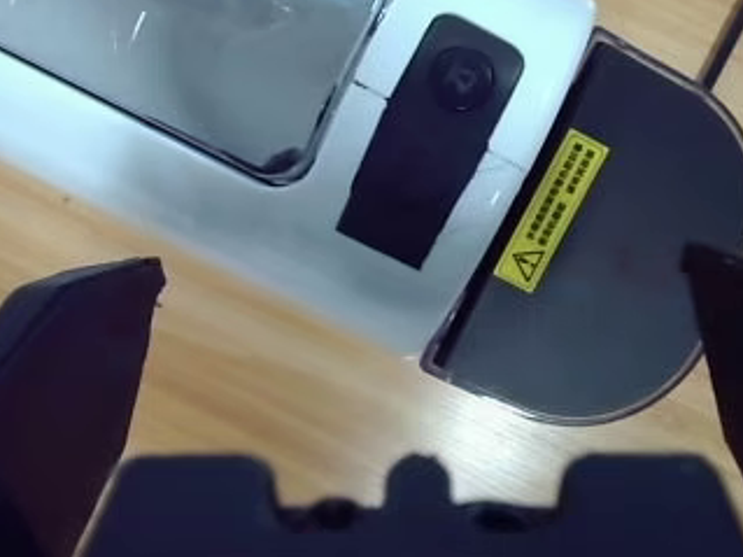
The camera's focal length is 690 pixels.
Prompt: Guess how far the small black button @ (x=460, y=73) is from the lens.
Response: ~13.4 cm

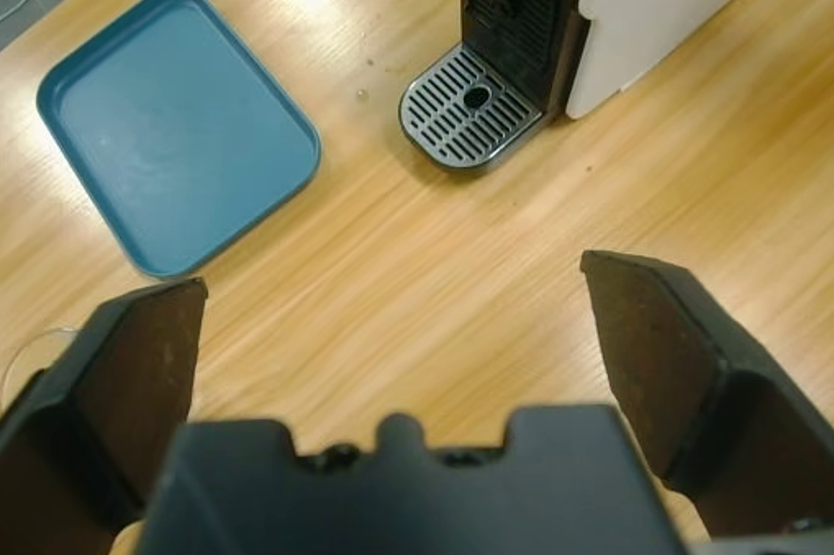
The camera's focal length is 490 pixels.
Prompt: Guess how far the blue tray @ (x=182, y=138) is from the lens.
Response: ~39.1 cm

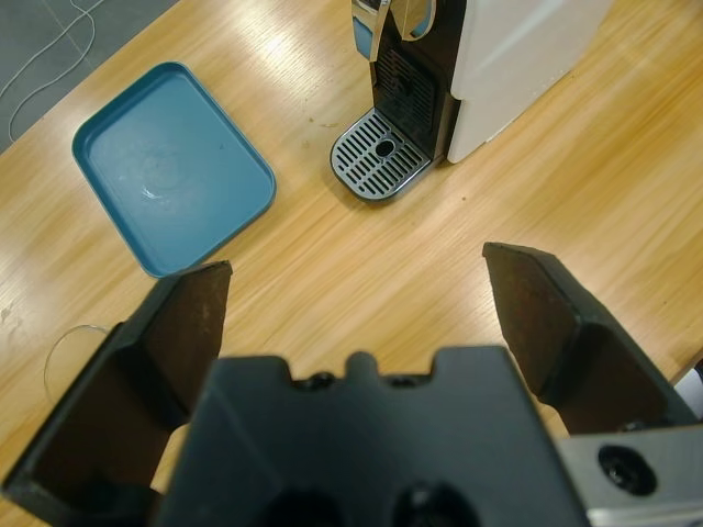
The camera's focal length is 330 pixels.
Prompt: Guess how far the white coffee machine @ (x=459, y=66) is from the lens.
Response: ~20.0 cm

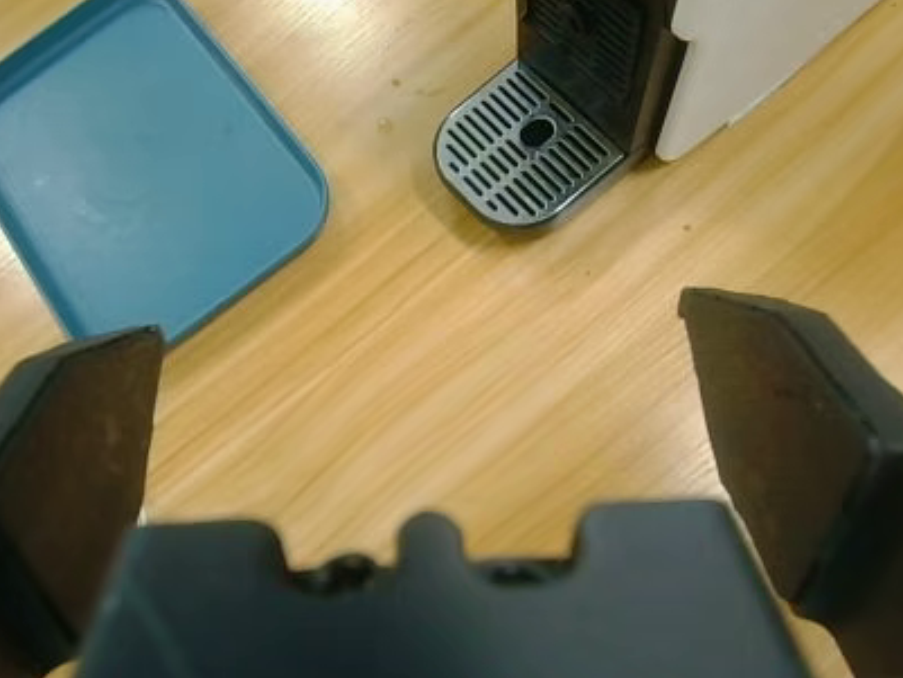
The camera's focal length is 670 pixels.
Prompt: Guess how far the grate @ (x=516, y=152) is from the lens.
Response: ~34.8 cm

